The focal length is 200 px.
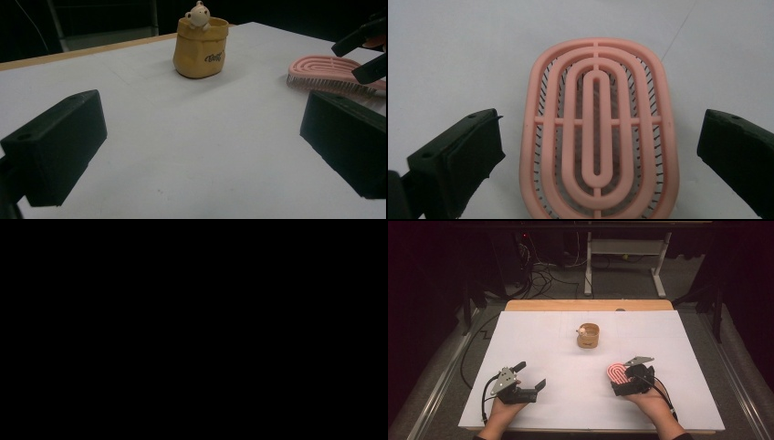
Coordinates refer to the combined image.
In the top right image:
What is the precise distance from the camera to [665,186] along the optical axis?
8.9cm

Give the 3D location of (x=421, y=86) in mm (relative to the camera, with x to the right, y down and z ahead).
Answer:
(-116, -17, 146)

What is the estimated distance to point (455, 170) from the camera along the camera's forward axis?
61mm

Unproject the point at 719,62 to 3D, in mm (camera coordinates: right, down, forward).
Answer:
(106, -36, 153)

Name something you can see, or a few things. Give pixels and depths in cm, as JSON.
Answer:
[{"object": "brush", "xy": [597, 128], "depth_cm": 10.6}]

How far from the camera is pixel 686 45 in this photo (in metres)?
0.158

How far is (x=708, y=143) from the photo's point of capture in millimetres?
85

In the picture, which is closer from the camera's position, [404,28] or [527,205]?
[527,205]

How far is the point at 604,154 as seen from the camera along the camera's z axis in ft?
0.317

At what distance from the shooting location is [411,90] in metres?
0.146

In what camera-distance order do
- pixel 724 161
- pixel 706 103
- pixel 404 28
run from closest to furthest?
pixel 724 161 < pixel 706 103 < pixel 404 28

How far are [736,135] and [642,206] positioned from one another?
4.7 cm

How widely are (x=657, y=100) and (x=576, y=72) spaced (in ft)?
0.150

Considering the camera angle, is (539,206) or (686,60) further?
(686,60)

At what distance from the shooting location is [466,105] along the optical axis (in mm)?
141

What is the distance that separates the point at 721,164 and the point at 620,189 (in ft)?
0.140

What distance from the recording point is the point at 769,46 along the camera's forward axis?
157 millimetres

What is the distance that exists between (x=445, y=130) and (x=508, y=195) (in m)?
0.069
